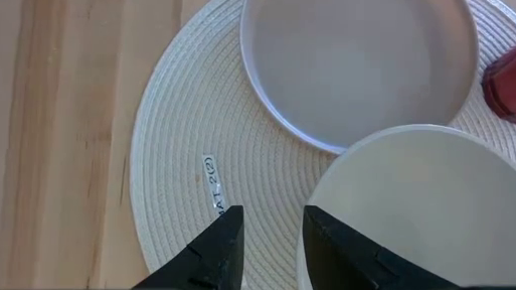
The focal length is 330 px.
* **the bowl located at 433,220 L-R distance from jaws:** 13 cm right.
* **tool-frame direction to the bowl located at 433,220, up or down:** Down.
